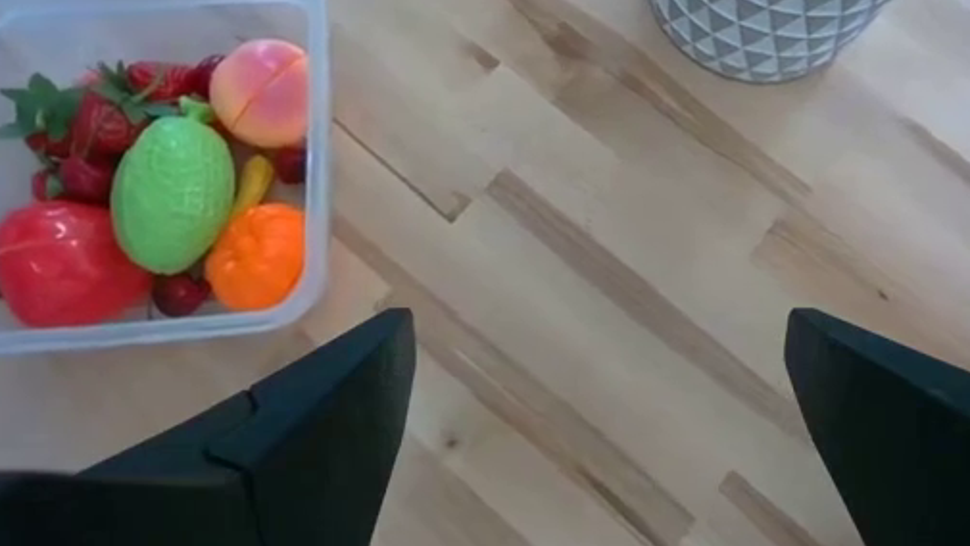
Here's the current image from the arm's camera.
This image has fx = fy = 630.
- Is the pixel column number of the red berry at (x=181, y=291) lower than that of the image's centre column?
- Yes.
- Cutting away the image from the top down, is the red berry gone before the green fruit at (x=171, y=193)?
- No.
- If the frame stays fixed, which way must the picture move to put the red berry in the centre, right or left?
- Right.
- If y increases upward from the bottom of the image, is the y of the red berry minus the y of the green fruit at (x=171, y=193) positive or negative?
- Negative.
